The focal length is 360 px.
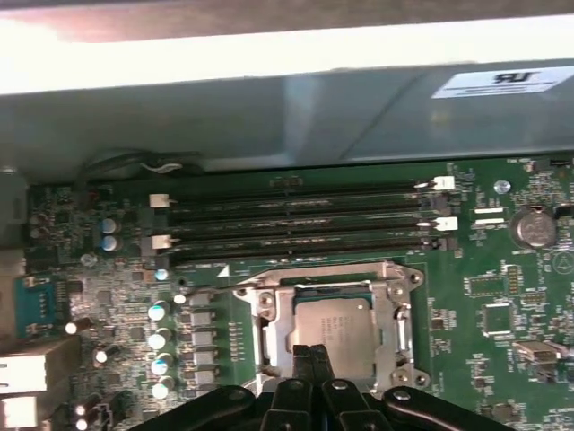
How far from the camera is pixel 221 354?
191mm

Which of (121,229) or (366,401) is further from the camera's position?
(121,229)

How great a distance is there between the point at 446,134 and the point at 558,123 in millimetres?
41

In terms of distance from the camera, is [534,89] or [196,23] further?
[534,89]

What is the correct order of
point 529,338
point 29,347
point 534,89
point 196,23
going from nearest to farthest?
1. point 196,23
2. point 534,89
3. point 29,347
4. point 529,338

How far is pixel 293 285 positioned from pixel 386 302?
0.161 ft

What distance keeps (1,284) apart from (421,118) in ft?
0.66

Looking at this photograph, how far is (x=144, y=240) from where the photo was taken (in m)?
0.19

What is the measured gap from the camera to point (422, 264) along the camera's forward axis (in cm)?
19.3

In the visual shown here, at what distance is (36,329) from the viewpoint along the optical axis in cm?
18.5

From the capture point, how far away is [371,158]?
0.611 feet

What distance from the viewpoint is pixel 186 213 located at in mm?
189

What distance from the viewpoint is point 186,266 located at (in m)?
0.19

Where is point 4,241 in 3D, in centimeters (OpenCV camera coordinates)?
(-13.2, 1.0, 16.3)

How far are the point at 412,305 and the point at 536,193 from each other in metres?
0.09

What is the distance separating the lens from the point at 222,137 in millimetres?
143

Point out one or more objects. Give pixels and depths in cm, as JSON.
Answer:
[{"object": "silvery cpu cover", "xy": [271, 321], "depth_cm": 18.5}, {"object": "coin battery", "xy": [531, 227], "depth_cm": 18.8}]

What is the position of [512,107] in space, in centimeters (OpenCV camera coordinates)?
(6.9, -3.5, 10.8)
